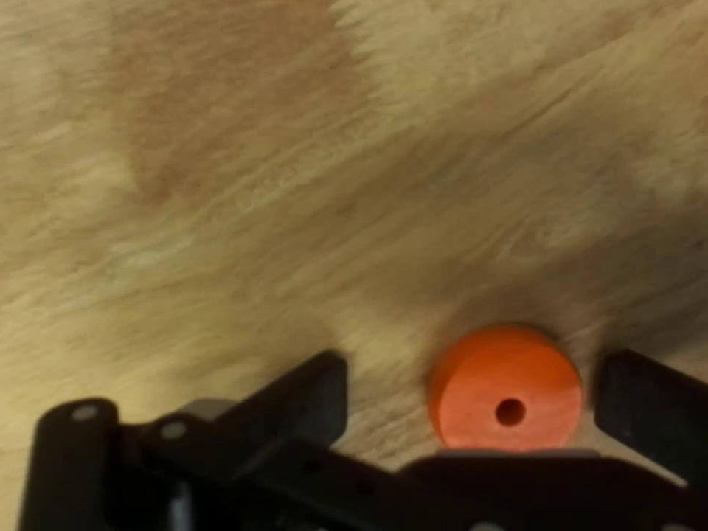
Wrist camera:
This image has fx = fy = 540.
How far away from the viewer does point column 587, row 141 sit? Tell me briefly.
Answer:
12.4 cm or so.
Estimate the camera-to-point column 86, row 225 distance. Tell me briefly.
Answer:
12.2 cm from the camera.
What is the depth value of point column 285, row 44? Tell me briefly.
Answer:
About 11.4 cm from the camera.
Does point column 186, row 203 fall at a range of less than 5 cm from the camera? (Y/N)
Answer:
N
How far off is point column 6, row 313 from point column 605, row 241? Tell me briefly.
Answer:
14.3 cm or so.
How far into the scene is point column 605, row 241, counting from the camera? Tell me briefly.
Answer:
13.1 cm.
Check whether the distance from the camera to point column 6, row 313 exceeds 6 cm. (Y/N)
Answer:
Y
